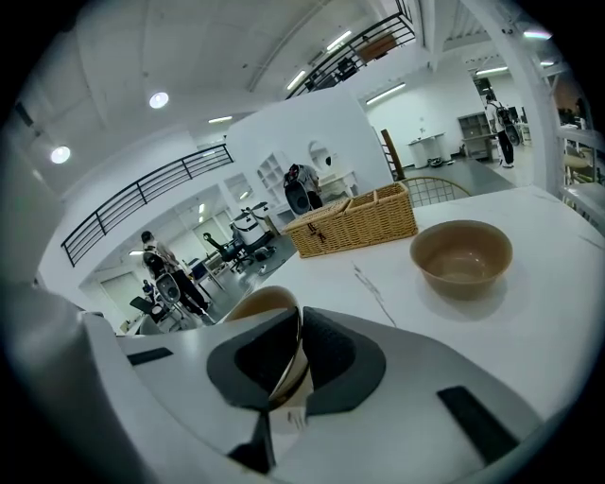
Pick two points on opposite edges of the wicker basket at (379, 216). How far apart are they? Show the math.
True size: about 11.5 cm
Opposite edges: (343, 201), (355, 248)
Size in the image = sqrt((355 - 343)^2 + (248 - 201)^2) = 49 px
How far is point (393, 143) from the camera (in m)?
3.271
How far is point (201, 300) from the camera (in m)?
2.103
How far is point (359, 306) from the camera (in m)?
0.177
